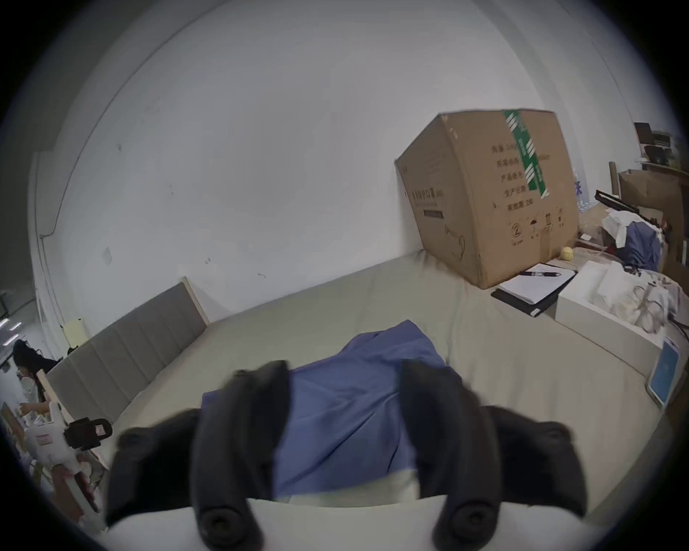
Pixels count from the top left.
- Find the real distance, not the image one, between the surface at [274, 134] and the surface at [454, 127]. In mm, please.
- ~944 millimeters
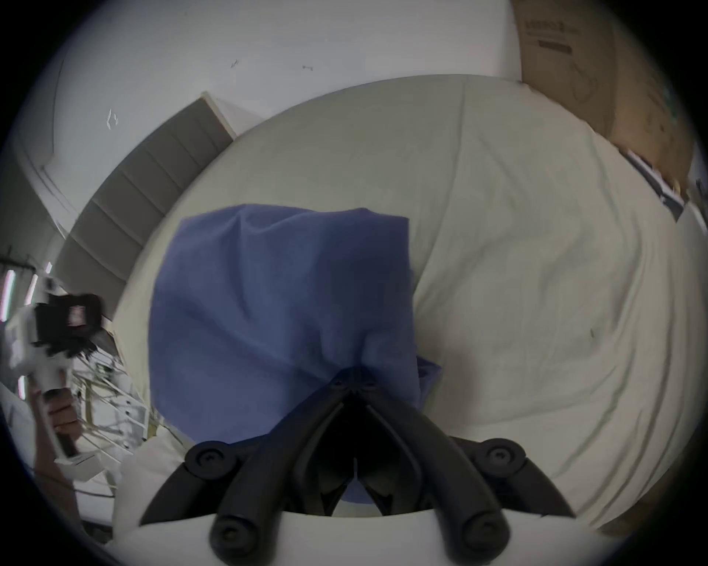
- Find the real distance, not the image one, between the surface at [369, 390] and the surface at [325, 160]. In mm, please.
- ~261 millimeters
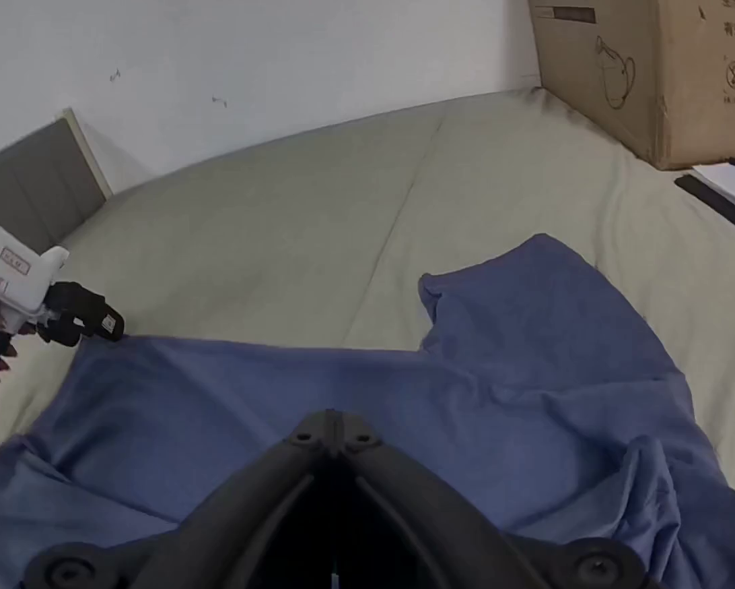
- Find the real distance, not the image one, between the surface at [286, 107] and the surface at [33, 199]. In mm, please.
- ~853 millimeters
